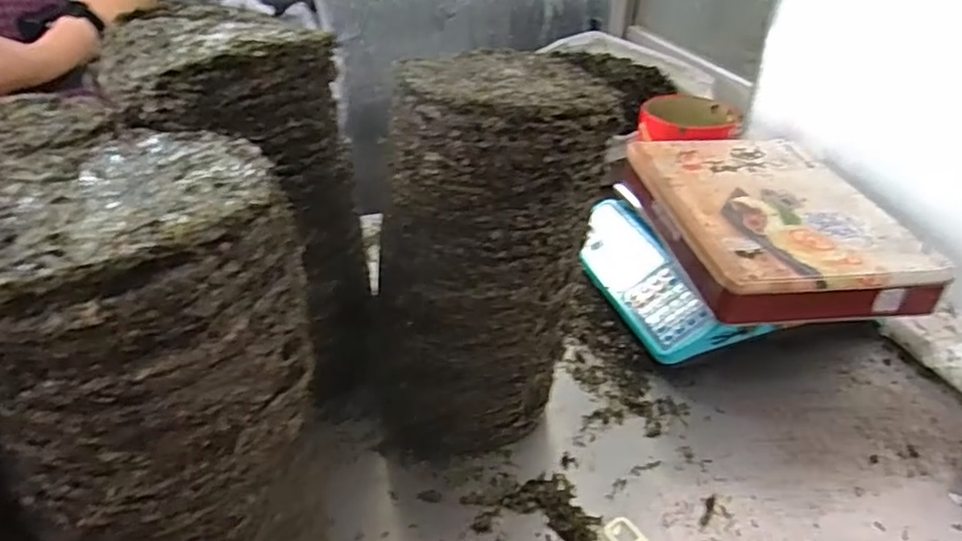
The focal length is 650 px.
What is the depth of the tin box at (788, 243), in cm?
88.0
